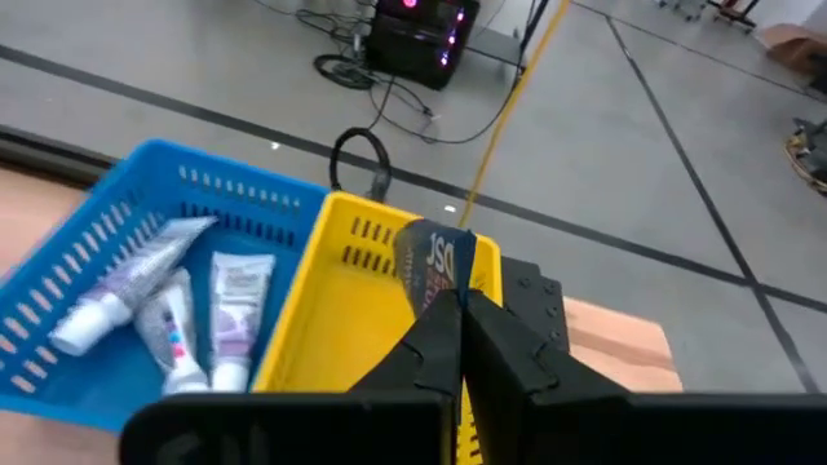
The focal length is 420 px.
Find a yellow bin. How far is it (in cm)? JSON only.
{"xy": [345, 320], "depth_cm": 27.2}
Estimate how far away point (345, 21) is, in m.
2.507
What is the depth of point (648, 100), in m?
3.259
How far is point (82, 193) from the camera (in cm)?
28.1
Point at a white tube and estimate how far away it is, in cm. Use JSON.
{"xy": [101, 311], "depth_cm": 20.0}
